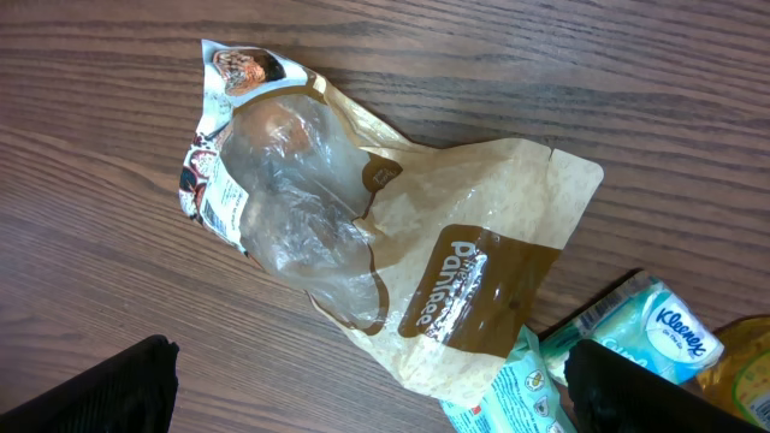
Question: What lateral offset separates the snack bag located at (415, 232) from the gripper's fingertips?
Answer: Something like 15 millimeters right.

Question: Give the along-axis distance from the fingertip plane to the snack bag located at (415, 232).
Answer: Around 87 millimeters to go.

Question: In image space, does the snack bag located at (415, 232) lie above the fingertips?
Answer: Yes.

